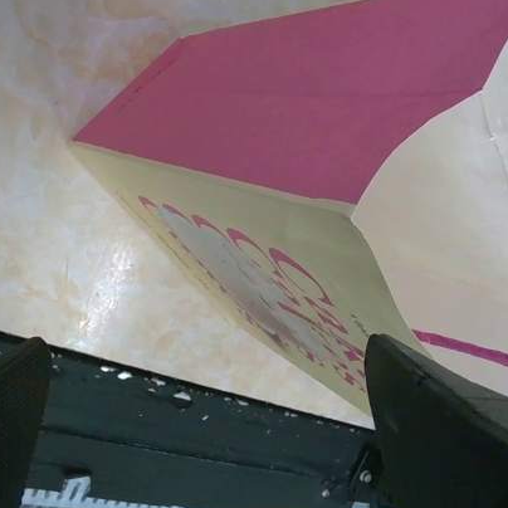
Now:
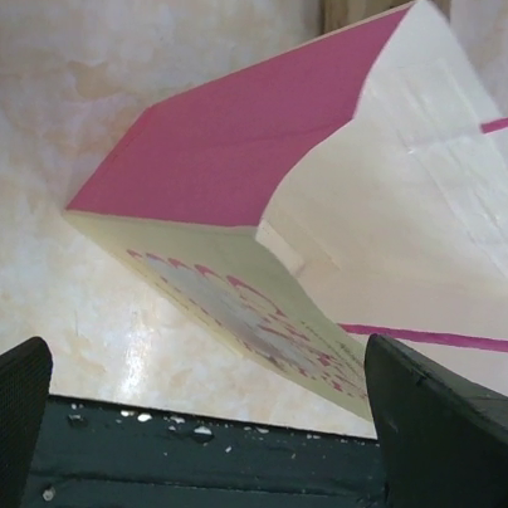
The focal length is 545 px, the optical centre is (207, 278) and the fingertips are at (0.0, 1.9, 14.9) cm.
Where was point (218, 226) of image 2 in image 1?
[293, 194]
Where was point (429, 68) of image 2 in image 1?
out of view
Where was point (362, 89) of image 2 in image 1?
[497, 57]
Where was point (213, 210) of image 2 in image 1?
[286, 172]
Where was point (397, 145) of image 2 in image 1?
[478, 128]
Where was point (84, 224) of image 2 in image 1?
[93, 160]
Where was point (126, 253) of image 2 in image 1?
[136, 199]
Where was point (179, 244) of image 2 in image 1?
[220, 203]
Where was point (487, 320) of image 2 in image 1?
out of view
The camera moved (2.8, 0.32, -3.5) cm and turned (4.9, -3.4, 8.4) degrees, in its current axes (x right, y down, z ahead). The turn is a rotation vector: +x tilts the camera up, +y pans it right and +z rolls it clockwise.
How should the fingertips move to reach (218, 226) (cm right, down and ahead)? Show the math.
Same point in image 1: (293, 194)
Lens distortion: small
With the camera's turn undone = (293, 194) rotated by (-4.9, 3.4, -8.4) degrees = (315, 226)
Shift in x = 315 - 218 = 97 px
Pixels from centre = 315 - 207 = 108 px
Depth = (focal length * move right - pixels from centre * move ahead) / shift = (545 * 2.8 - 108 * (-3.5)) / 97 = (1526 - (-378)) / 97 = 1904 / 97 = 19.6 cm
Right of the camera = (x - centre x) * depth / focal length = (218 - 207) * 19.6 / 545 = 0.4 cm
Down from the camera = (y - centre y) * depth / focal length = (226 - 278) * 19.6 / 545 = -1.9 cm
Offset = (right, down, depth) - fingertips = (0.4, -1.9, 19.6) - (0.0, 1.9, 14.9) = (0.4, -3.8, 4.7) cm
If I closed now, would that point be between the fingertips? no
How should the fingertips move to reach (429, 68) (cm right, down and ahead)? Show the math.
Same point in image 1: out of view, so can't triangulate
Depth ~ 21.5 cm
Right of the camera = (x - centre x) * depth / focal length = (429 - 207) * 21.5 / 545 = 8.8 cm
Down from the camera = (y - centre y) * depth / focal length = (68 - 278) * 21.5 / 545 = -8.3 cm
Offset = (right, down, depth) - fingertips = (8.8, -8.3, 21.5) - (0.0, 1.9, 14.9) = (8.8, -10.2, 6.6) cm
If I closed now, would that point be between the fingertips? no
